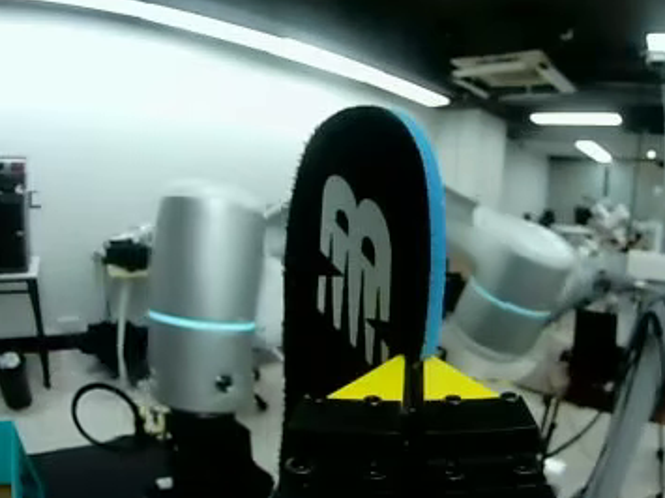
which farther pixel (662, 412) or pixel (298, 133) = Pixel (298, 133).
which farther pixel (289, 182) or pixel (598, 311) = Pixel (289, 182).
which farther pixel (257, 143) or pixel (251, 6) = Pixel (257, 143).
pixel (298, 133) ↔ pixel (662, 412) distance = 3.6 m.
